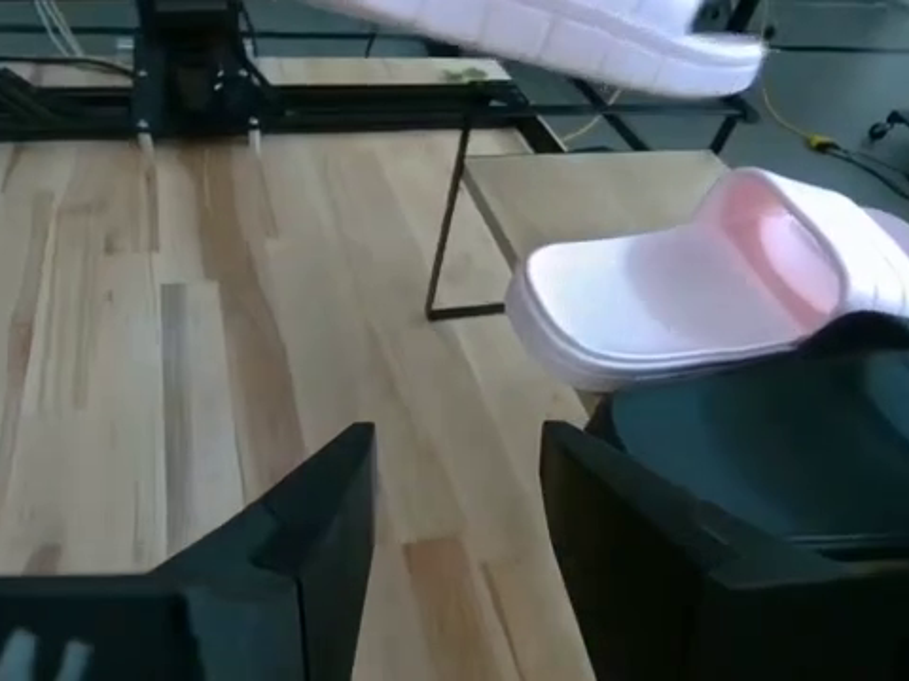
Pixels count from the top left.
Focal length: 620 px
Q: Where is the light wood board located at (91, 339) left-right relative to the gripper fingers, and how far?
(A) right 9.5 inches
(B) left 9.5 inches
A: B
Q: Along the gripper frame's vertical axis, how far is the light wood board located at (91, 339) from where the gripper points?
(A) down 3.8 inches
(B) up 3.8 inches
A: A
